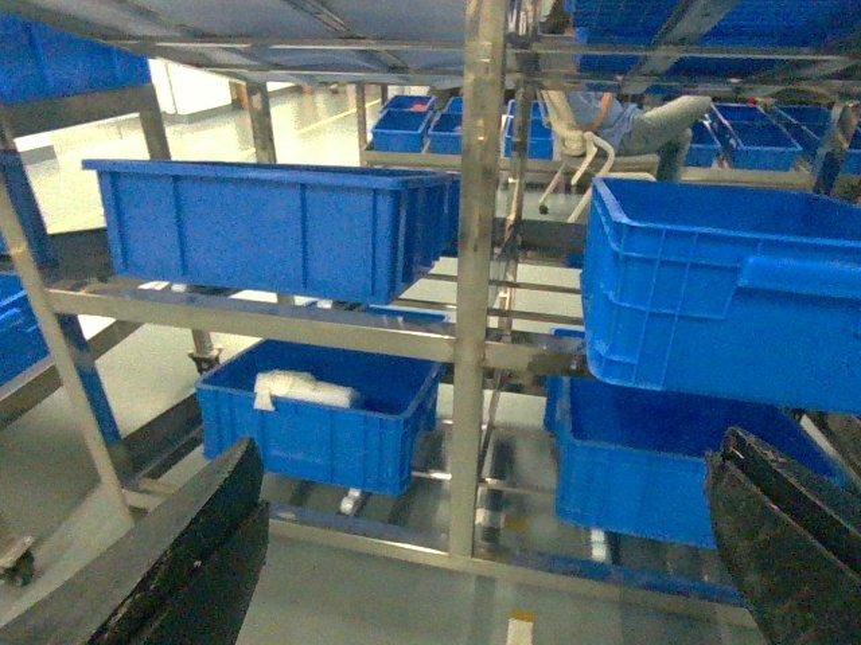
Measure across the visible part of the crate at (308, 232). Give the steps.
Physical size ~ 51.4 cm
Edge pixels: (108, 224), (438, 238)
Size in pixels = sqrt((438 - 108)**2 + (238 - 224)**2) = 330 px
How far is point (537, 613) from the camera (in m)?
1.087
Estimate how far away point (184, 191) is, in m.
0.756
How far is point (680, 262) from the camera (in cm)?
47.9
